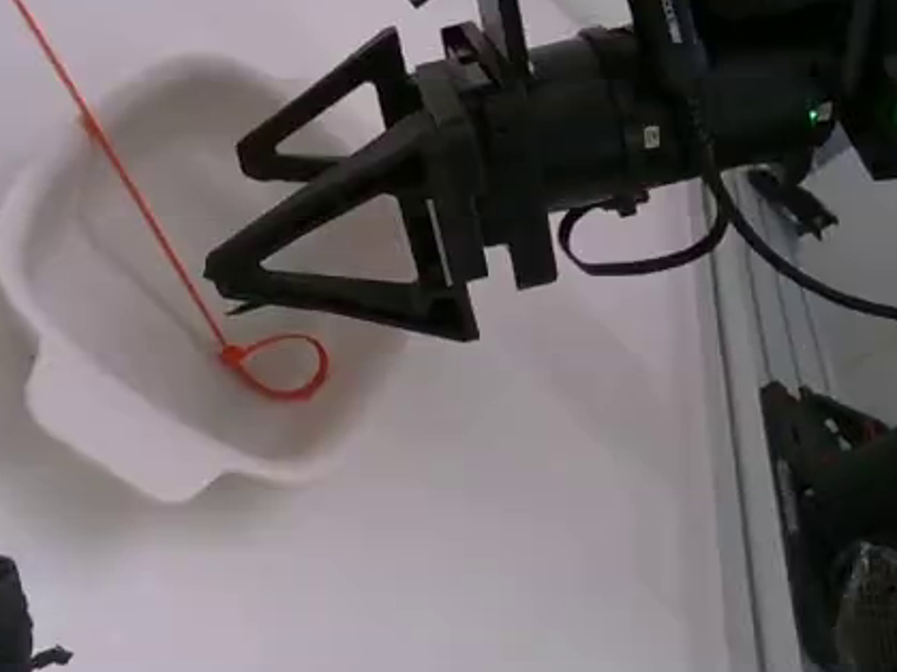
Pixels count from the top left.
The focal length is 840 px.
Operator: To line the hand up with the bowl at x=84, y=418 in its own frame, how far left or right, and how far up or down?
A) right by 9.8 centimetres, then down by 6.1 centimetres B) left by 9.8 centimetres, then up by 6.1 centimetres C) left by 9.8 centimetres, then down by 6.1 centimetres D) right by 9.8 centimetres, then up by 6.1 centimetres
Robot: C) left by 9.8 centimetres, then down by 6.1 centimetres
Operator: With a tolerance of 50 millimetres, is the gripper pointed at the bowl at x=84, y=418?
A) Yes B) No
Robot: B) No
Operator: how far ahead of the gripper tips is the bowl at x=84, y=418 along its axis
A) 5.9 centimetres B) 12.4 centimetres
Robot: B) 12.4 centimetres
